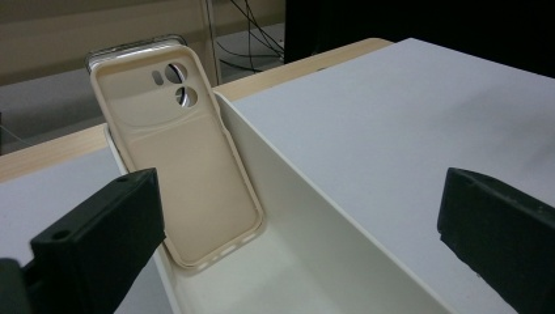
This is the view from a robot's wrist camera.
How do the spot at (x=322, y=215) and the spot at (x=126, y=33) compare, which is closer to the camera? The spot at (x=322, y=215)
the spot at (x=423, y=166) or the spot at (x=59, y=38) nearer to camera The spot at (x=423, y=166)
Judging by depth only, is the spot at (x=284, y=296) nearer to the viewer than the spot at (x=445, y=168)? Yep
